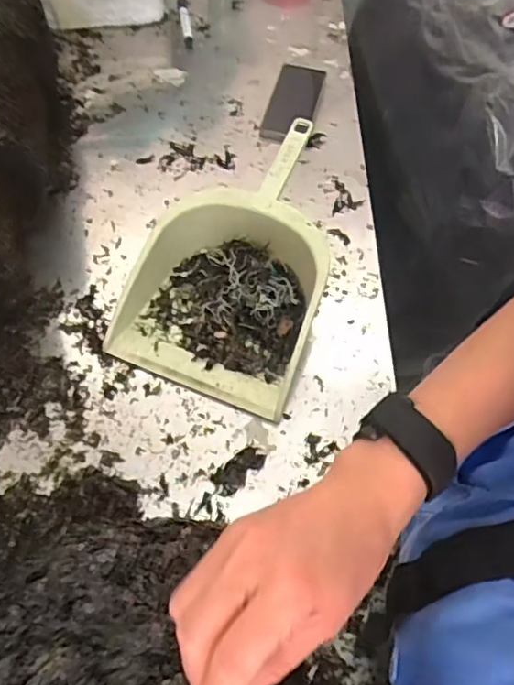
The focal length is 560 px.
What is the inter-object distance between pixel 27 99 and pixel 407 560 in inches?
26.83

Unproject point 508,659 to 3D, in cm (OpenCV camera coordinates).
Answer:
(12.6, 15.9, 28.6)

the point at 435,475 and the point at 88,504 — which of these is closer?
the point at 435,475

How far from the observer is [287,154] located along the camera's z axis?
67.7 cm

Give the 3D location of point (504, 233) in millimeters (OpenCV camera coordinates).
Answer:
(392, -172, 886)

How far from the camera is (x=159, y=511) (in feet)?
1.90

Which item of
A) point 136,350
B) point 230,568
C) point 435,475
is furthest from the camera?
point 136,350

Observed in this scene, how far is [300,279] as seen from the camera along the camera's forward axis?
27.12 inches

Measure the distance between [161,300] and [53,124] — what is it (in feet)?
1.07

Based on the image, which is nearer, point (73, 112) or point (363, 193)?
point (363, 193)

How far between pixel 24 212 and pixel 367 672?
605mm

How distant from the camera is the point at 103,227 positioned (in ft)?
2.48

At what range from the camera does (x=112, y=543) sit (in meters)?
0.36

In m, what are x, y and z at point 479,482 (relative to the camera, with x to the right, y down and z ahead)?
(0.144, 0.090, 0.367)

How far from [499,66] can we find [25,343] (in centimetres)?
75.0

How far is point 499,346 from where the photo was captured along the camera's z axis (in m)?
0.32

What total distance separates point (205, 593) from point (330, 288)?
1.664 feet

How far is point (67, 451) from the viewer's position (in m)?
0.61

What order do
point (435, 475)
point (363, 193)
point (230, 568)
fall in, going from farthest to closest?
point (363, 193), point (435, 475), point (230, 568)

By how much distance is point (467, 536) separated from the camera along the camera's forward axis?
338 mm

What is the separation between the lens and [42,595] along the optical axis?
12.91 inches

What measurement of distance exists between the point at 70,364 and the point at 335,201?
421mm
